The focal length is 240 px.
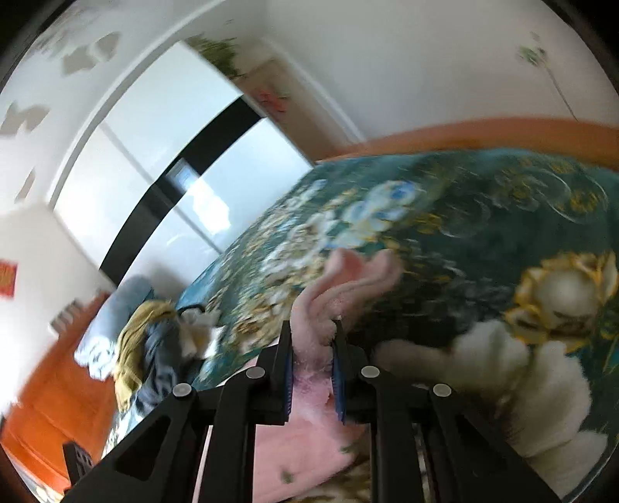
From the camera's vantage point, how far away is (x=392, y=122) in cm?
210.0

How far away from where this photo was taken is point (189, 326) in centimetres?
55.9

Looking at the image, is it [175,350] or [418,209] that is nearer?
[418,209]

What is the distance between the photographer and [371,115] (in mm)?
2301

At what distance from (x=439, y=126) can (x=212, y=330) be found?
79.2 cm

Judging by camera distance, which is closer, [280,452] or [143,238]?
[280,452]

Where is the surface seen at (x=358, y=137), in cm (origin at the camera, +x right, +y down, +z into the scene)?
(69.0, -176.8, 290.2)

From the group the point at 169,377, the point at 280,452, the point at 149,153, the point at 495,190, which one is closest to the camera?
the point at 280,452

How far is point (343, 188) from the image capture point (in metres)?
0.660

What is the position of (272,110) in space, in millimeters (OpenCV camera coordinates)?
(-467, -2062, 2658)

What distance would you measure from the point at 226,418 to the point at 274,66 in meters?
3.684

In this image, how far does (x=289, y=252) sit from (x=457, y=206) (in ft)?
1.366

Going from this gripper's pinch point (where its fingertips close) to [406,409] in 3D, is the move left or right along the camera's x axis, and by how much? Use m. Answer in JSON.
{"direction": "right", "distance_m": 0.028}

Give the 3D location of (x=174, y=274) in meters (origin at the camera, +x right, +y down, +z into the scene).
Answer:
(-1.154, 0.070, 1.834)

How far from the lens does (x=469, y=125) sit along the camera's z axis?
36.0 cm

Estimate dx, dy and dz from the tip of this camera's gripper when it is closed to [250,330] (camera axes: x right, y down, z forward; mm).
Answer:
(-111, 88, 310)

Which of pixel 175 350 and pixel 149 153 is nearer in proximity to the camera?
pixel 175 350

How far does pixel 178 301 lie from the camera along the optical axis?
1.636 metres

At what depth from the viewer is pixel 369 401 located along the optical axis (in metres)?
0.069

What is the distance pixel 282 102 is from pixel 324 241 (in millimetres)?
3068

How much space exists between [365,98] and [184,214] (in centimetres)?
218.0

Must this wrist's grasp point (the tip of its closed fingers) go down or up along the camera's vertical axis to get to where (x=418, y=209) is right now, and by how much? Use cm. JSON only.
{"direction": "up", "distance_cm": 11.9}

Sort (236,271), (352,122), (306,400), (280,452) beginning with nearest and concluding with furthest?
(306,400)
(280,452)
(236,271)
(352,122)

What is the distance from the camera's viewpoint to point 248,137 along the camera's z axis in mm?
1601

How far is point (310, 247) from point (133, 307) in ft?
4.395

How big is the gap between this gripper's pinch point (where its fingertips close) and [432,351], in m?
0.109

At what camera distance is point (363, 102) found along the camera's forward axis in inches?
85.62
